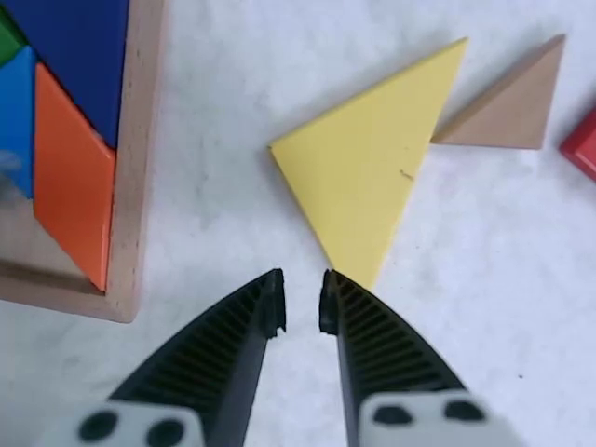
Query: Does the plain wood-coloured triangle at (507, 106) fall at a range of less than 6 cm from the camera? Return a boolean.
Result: False
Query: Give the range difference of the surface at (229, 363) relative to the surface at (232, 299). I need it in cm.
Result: -2.2 cm.
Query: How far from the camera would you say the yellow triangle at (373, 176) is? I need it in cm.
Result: 13.5 cm.
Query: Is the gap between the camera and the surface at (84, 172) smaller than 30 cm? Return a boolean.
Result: True
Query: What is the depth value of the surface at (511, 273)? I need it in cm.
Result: 14.8 cm.
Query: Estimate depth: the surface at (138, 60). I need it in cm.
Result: 13.2 cm.
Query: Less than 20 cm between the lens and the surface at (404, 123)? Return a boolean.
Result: True
